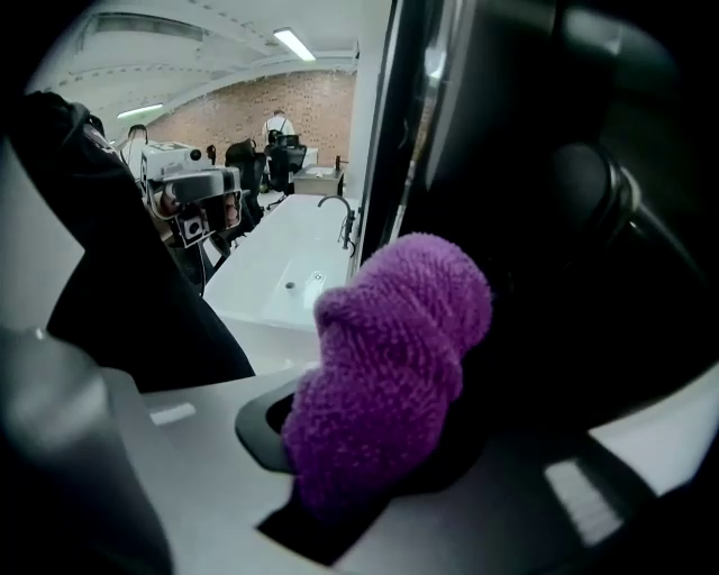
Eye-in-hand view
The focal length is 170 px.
Depth estimate for point [233, 197], please.
16.3 centimeters
